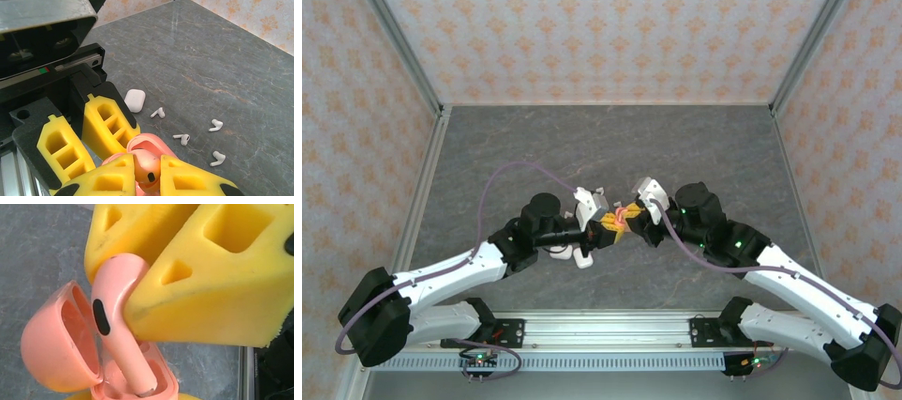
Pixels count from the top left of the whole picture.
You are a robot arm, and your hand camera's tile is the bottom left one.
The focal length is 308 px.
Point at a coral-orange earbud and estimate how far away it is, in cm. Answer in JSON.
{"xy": [116, 313], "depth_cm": 6.5}
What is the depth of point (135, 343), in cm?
7.0
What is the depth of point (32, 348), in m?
0.07
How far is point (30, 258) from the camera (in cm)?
47.8
